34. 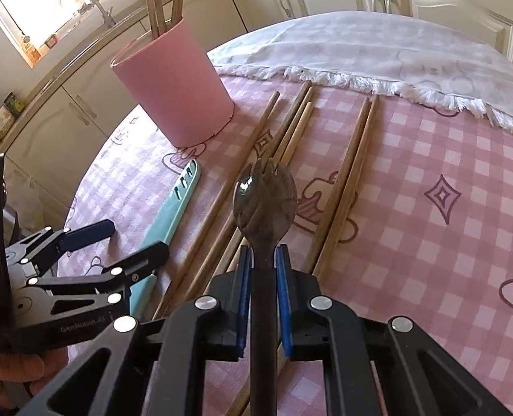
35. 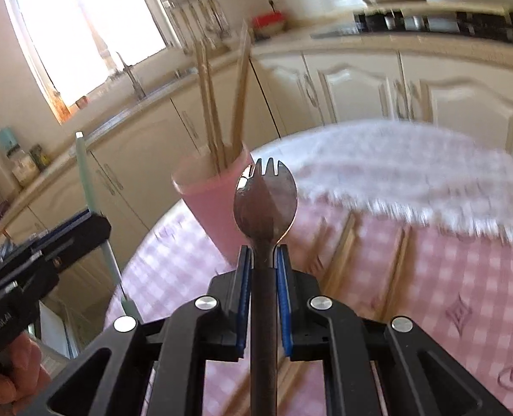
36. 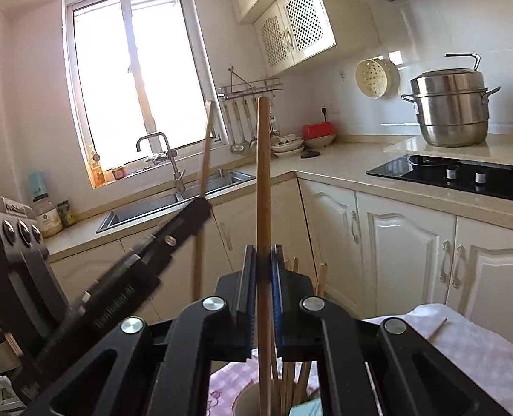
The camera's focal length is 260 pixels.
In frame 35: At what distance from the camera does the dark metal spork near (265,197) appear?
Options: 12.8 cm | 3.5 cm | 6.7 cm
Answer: 12.8 cm
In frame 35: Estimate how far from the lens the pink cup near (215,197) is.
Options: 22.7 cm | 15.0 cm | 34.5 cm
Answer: 22.7 cm
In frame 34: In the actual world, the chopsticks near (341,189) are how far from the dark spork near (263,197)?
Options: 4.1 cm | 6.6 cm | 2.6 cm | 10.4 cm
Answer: 6.6 cm
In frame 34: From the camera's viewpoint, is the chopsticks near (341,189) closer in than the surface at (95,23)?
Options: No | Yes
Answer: Yes
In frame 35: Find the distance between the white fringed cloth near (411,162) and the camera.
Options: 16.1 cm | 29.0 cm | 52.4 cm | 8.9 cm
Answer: 29.0 cm
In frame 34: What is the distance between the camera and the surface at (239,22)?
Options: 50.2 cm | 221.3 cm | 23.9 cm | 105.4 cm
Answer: 105.4 cm
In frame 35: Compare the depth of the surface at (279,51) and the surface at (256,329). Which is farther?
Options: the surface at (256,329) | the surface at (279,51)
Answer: the surface at (279,51)
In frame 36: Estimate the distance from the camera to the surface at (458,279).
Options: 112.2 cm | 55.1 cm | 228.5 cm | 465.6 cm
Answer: 55.1 cm
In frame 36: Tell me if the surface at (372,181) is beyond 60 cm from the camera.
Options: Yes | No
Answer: Yes
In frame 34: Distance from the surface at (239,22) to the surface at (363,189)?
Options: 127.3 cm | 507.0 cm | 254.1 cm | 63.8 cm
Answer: 127.3 cm
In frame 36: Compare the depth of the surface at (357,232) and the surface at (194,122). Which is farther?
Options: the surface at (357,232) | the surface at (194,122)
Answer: the surface at (194,122)
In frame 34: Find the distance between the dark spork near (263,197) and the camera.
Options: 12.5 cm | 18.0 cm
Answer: 12.5 cm
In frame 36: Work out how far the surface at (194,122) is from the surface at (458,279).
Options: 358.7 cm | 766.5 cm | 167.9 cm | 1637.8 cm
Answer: 167.9 cm
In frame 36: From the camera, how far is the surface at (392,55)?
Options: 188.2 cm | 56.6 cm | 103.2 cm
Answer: 103.2 cm
